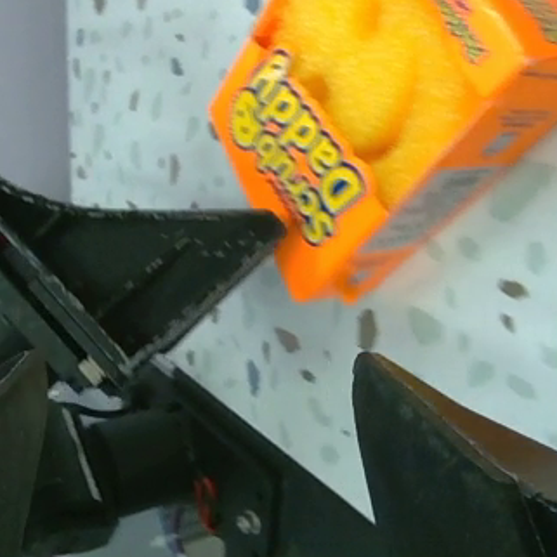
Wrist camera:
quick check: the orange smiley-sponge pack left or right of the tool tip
right
